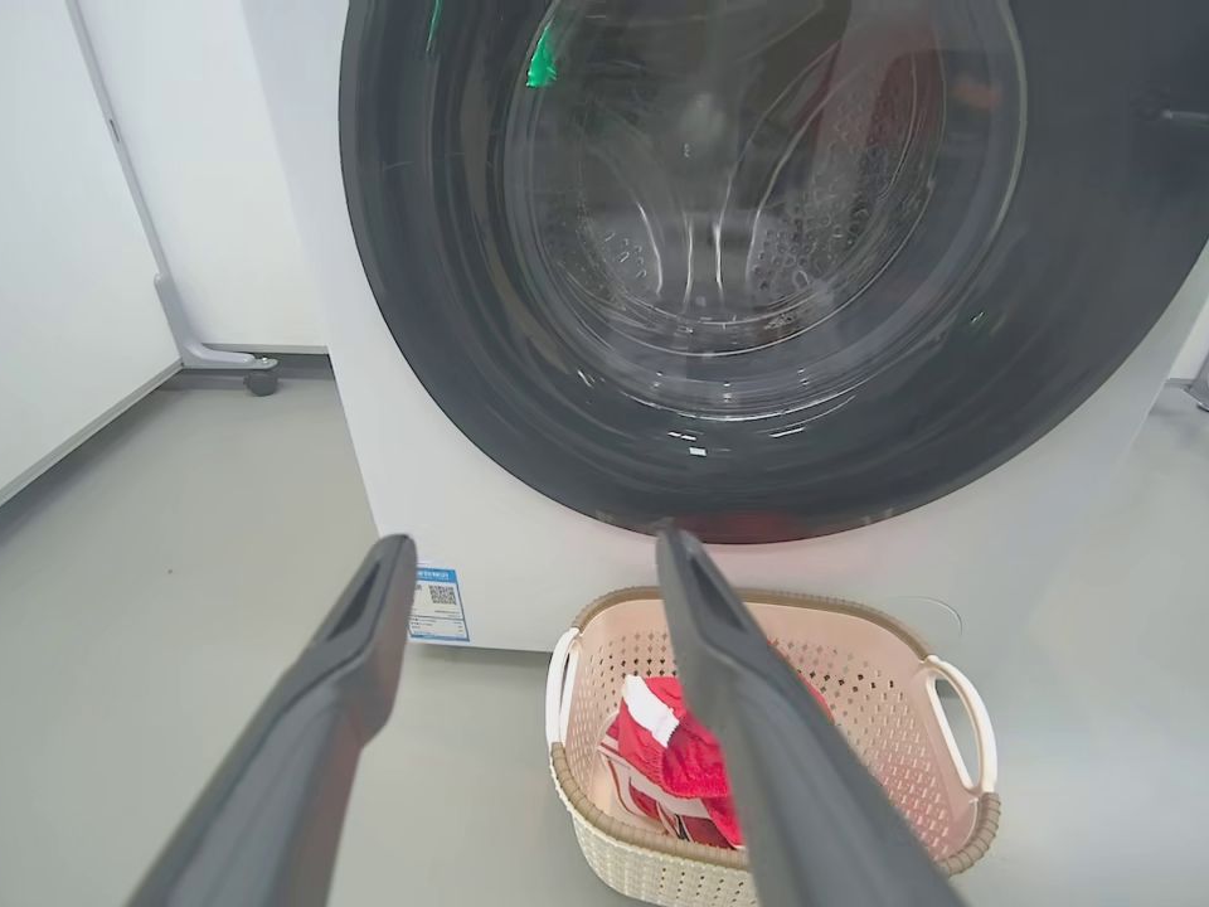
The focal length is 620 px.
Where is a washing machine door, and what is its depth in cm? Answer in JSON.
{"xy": [426, 279], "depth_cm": 37.6}
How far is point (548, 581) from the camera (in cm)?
53.4
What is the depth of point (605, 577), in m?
0.519
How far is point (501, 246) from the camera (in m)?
0.396
